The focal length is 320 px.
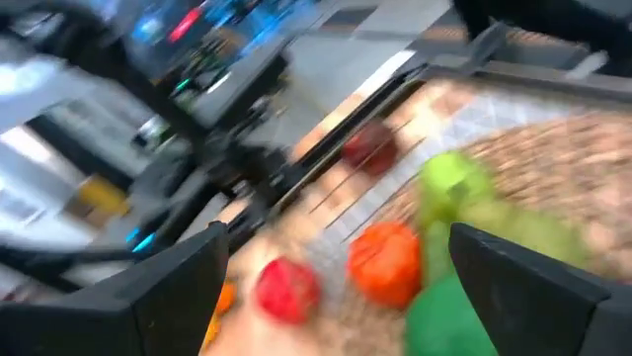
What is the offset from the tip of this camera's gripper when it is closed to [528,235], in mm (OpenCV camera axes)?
(134, 18, 104)

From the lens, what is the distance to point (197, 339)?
0.273 feet

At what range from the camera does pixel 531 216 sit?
22.5 centimetres

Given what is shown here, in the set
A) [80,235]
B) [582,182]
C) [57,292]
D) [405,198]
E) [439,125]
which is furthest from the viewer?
[80,235]

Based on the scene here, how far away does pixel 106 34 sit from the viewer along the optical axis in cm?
40.7

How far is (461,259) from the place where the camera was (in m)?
0.100

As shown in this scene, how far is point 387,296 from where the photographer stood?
29.5 cm

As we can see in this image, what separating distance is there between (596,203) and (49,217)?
5920 millimetres

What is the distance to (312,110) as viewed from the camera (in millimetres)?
2987

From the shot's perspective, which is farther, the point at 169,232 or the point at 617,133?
the point at 169,232

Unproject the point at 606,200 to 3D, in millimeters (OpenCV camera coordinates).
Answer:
(249, 16, 268)

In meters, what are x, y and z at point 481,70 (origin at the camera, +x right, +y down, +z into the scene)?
(0.248, -0.163, 0.469)

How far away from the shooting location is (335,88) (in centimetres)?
298.7

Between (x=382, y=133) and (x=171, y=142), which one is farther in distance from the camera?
(x=171, y=142)

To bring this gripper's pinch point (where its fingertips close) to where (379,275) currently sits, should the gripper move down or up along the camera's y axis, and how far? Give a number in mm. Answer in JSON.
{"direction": "down", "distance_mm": 68}

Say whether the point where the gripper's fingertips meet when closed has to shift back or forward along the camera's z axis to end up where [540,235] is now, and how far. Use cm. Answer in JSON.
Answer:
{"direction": "forward", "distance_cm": 10.4}

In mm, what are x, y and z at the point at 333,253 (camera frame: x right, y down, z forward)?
(28, 100, 443)

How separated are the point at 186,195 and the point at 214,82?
1.859 feet

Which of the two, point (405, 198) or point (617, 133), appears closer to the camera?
point (617, 133)

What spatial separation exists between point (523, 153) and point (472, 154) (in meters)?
0.056

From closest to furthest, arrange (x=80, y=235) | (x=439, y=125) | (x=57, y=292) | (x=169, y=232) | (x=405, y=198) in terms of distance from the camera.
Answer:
(x=405, y=198) < (x=439, y=125) < (x=57, y=292) < (x=169, y=232) < (x=80, y=235)

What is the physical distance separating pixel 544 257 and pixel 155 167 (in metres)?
1.166

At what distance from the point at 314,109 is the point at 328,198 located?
2.551 meters

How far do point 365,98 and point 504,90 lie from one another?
0.853 ft

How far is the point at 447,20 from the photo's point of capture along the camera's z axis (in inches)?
103.04

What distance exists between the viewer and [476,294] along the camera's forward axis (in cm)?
9.3

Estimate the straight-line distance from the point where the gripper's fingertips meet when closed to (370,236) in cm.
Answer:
22.2
